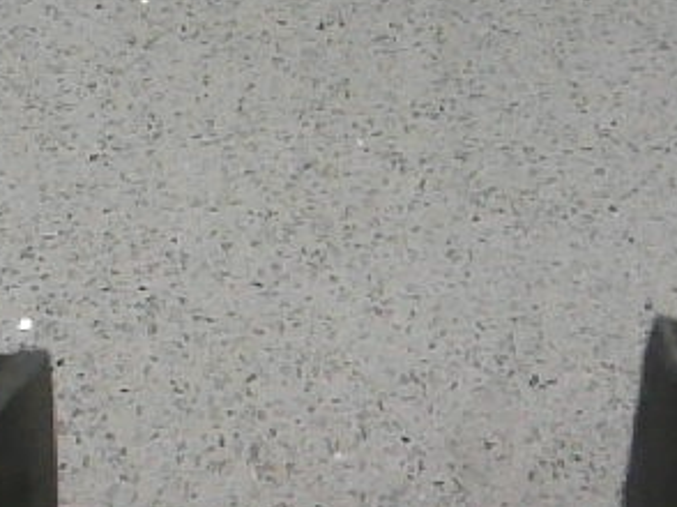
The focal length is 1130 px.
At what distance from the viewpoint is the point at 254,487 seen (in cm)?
30.0

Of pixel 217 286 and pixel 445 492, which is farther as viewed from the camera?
pixel 217 286

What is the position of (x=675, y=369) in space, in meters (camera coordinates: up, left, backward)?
(-0.011, -0.032, -0.107)

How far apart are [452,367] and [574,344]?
0.114 feet

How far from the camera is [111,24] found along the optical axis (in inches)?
15.16

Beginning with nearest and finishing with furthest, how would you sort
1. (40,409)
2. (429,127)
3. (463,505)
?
(40,409)
(463,505)
(429,127)

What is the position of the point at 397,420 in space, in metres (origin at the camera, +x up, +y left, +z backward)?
(-0.044, -0.016, -0.308)

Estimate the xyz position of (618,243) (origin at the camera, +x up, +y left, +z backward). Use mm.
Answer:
(3, -82, -334)

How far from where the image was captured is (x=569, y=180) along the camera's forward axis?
345 millimetres

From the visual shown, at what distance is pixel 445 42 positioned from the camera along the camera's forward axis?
37.6 centimetres

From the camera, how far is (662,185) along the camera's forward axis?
34.3 cm

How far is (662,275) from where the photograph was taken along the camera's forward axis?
328mm

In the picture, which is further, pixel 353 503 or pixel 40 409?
pixel 353 503

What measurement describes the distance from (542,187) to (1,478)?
262 mm

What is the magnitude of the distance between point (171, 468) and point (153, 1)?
0.170 meters

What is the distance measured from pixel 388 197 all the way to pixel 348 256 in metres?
0.024

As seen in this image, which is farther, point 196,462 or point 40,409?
point 196,462

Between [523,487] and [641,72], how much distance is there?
0.146 m

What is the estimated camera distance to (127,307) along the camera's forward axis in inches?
12.94

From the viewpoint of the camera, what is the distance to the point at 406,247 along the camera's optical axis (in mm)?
335

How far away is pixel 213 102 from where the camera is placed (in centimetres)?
36.6

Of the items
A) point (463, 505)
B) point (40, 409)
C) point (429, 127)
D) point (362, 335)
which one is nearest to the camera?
point (40, 409)

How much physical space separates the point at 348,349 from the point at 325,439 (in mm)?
27
